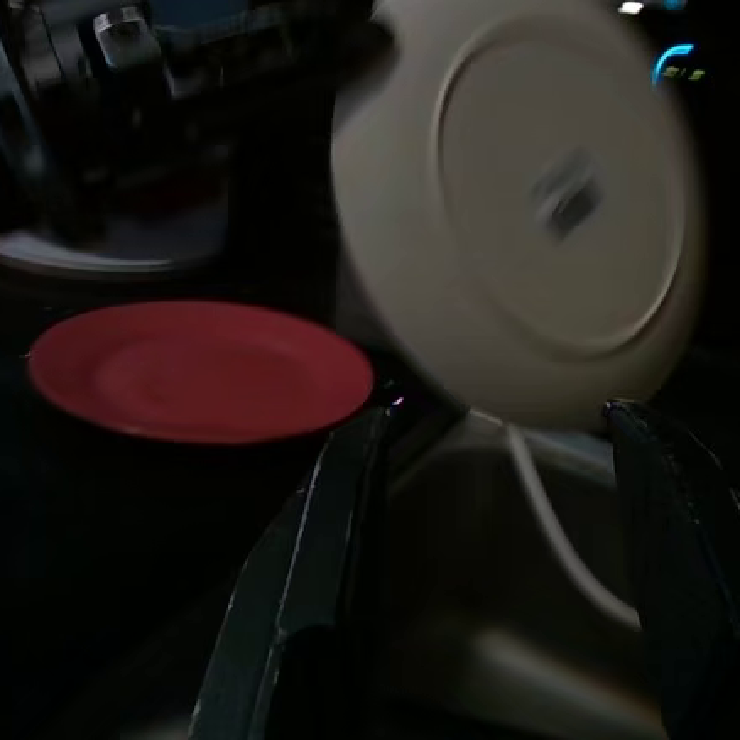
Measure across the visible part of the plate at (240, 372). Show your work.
True size ≈ 21.5 cm
Opposite edges: (29, 372), (370, 372)
Apparent size = 370 - 29 = 341 px
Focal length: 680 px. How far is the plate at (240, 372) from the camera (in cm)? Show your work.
Depth = focal length * true size / apparent size = 680 * 21.5 / 341 = 42.9 cm
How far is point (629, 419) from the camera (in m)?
0.101
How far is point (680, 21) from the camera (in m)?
0.526
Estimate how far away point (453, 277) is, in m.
0.226
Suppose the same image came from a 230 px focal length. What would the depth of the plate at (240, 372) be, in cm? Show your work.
Depth = focal length * true size / apparent size = 230 * 21.5 / 341 = 14.5 cm
